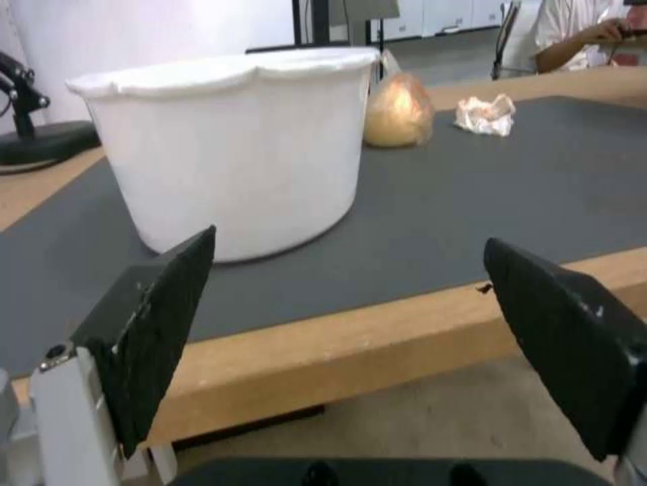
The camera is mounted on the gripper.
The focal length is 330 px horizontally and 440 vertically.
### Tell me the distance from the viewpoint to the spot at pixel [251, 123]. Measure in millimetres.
172 millimetres

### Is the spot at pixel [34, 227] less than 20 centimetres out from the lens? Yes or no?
no

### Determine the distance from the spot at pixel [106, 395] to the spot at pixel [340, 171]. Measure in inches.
6.9 inches

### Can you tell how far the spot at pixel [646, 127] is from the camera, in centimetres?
37.9 centimetres

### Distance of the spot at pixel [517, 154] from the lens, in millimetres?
344 millimetres

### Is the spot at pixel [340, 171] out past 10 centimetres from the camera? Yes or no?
yes

